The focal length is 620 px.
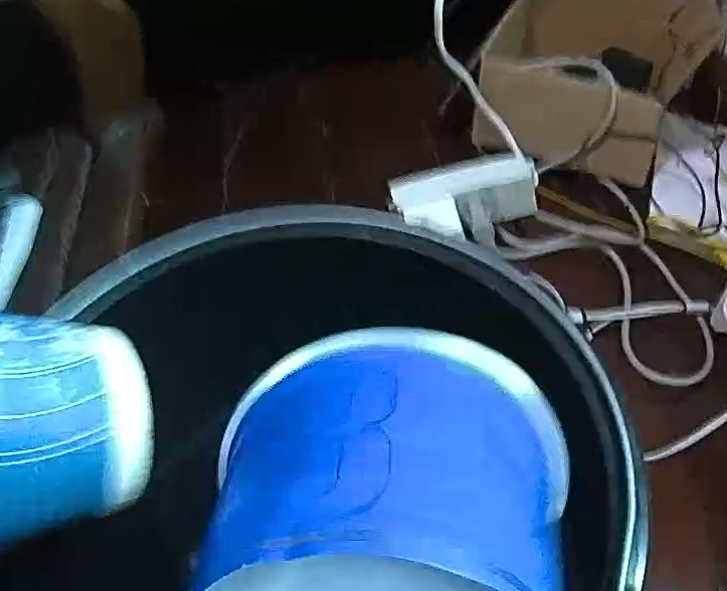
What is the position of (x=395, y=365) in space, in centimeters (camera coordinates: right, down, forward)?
(0.6, 1.3, 11.3)

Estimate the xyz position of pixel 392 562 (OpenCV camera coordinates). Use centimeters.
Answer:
(0.4, 3.7, 8.0)

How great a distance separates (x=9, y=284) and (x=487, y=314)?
1.456 ft

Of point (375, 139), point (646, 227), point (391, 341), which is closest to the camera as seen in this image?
point (391, 341)

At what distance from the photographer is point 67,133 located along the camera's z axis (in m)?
0.653

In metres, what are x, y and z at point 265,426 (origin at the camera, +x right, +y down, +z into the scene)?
(-0.018, 0.024, 0.111)

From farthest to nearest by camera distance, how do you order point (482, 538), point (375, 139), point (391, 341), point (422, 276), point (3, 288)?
point (375, 139), point (3, 288), point (422, 276), point (391, 341), point (482, 538)

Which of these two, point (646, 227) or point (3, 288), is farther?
point (646, 227)

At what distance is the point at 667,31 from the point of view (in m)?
0.704

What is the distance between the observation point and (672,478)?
0.419 meters

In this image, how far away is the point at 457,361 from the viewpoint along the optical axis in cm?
11.5

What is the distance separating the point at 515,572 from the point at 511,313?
0.153 metres

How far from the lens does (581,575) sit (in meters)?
0.170

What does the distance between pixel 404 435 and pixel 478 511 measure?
1.7 cm

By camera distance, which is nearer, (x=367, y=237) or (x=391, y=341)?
(x=391, y=341)

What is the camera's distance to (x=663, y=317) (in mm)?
515

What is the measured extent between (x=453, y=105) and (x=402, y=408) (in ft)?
2.123

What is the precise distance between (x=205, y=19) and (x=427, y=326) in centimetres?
70.8

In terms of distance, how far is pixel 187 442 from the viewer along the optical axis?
1.060ft

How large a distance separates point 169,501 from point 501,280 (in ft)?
0.716

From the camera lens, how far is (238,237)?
0.261 metres

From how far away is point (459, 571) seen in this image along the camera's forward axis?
0.263 ft

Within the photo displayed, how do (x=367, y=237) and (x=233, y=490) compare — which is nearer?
(x=233, y=490)
